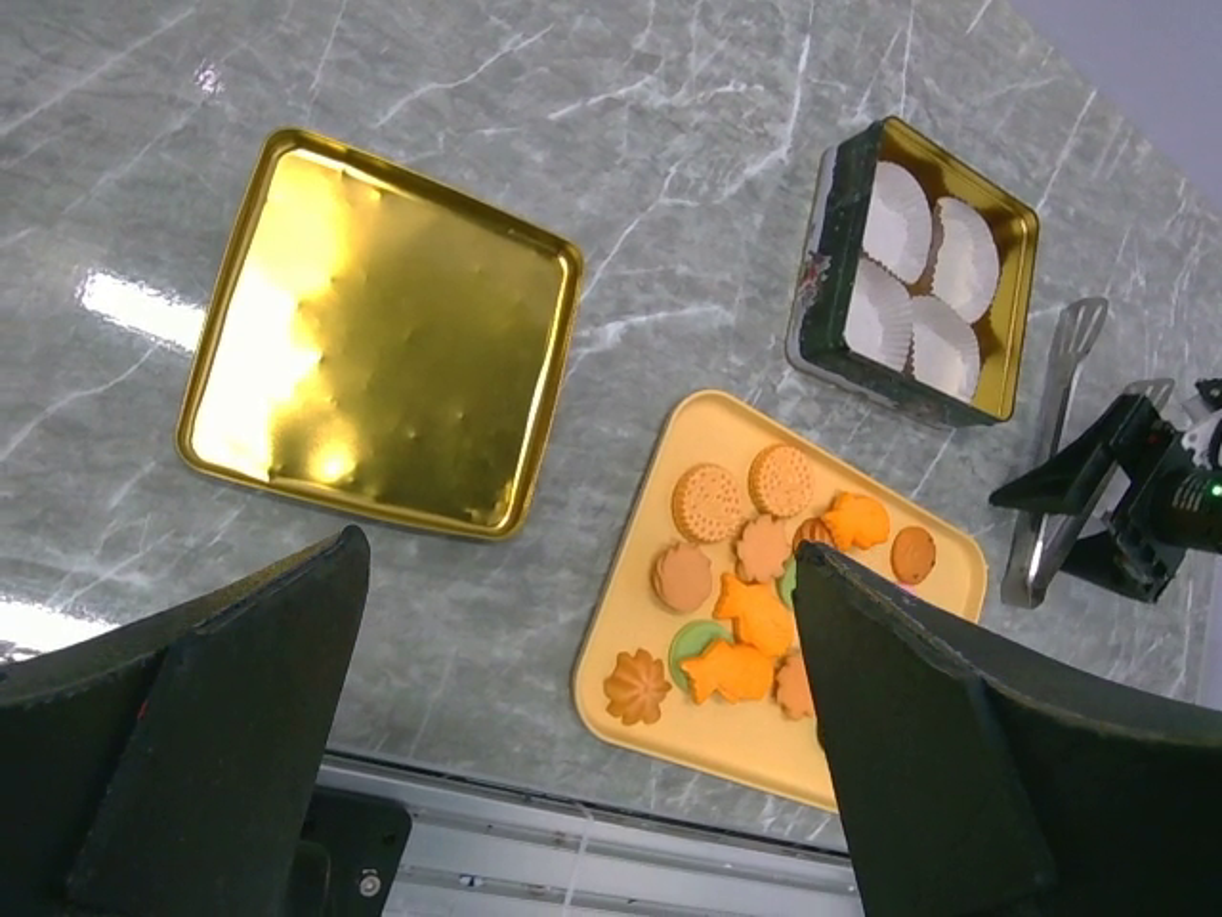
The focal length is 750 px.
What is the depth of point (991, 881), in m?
0.074
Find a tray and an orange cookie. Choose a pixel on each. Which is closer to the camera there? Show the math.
Tray: at (384, 342), depth ≈ 38.8 cm
Orange cookie: at (707, 505), depth ≈ 45.9 cm
Depths: 38.8 < 45.9
Closer to the camera: tray
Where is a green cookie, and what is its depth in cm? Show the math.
Position in the image: (694, 639)
Edges: (672, 674), (715, 623)
Span in pixels = sqrt((715 - 672)^2 + (674 - 623)^2) = 67 px
Physical span ≈ 4.1 cm
Depth = focal length * physical span / span in pixels = 750 * 4.1 / 67 = 45.9 cm
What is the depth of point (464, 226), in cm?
40.8
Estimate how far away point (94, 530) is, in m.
0.329
